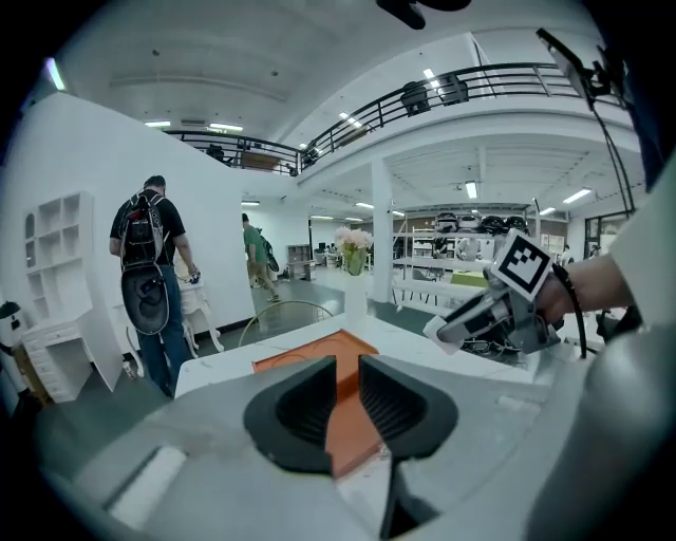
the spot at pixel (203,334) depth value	60 inches
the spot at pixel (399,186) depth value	141 inches
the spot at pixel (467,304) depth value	9 inches
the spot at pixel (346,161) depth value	97 inches
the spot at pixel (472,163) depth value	80 inches
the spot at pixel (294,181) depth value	139 inches
